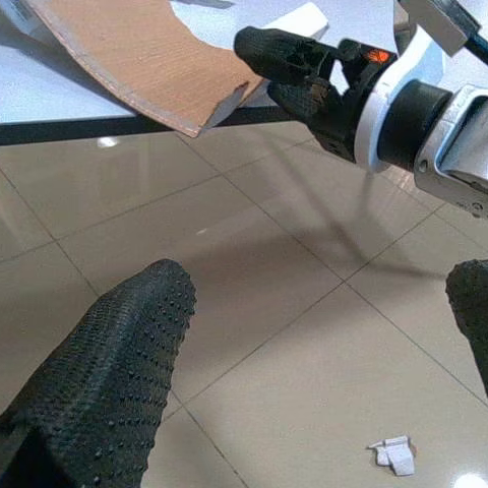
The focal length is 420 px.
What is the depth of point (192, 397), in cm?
80.0
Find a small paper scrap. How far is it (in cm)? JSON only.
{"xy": [393, 454], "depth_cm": 79.5}
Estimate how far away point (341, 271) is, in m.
1.033
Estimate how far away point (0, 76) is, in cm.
26.4
